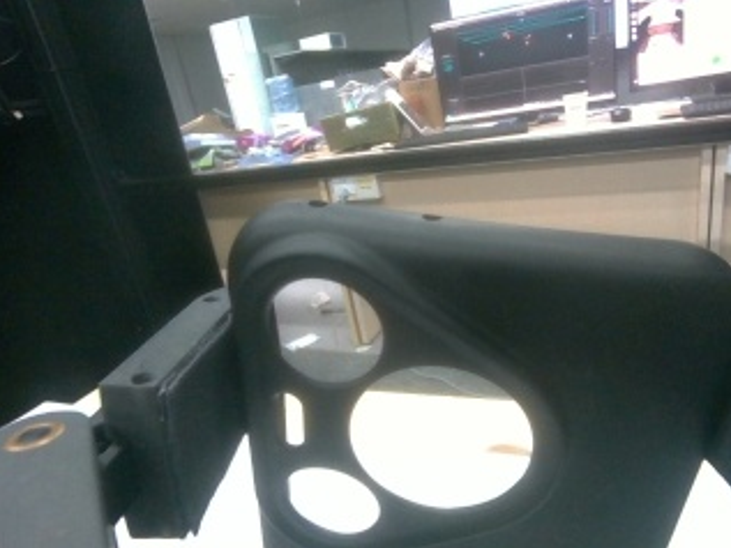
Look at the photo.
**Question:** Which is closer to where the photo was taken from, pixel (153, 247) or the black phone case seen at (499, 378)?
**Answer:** The black phone case seen at (499, 378)

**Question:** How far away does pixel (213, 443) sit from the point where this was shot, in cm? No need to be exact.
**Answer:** Roughly 8 centimetres

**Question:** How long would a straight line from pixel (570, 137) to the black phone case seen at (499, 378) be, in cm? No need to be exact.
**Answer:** Roughly 135 centimetres

